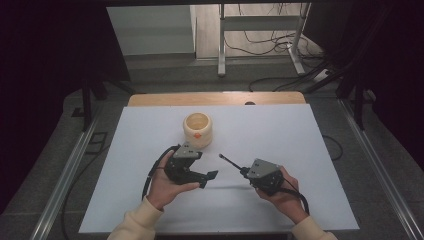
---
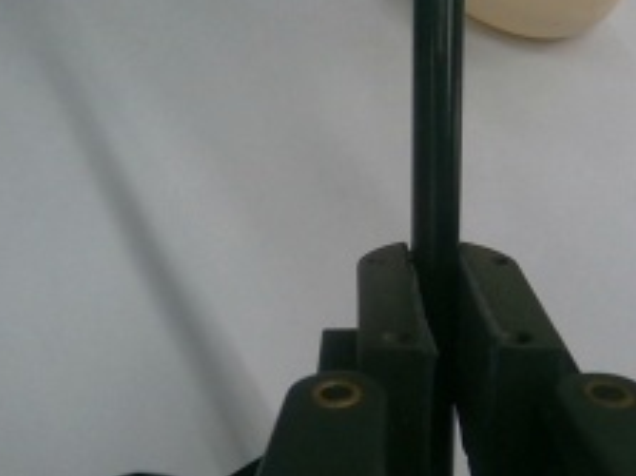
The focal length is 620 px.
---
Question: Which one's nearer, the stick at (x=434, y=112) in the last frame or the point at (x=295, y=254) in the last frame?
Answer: The stick at (x=434, y=112) in the last frame.

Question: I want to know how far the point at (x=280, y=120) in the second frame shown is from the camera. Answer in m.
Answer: 0.21 metres.

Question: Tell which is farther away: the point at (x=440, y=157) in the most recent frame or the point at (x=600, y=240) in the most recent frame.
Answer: The point at (x=600, y=240) in the most recent frame.

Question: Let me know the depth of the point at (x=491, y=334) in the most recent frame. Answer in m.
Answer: 0.08 metres.

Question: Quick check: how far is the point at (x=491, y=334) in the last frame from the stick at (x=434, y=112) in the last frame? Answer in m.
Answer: 0.04 metres.

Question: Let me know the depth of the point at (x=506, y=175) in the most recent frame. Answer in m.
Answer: 0.22 metres.

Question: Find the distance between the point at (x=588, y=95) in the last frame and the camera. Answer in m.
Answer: 0.26 metres.

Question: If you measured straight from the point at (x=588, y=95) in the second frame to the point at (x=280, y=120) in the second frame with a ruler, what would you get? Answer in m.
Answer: 0.14 metres.

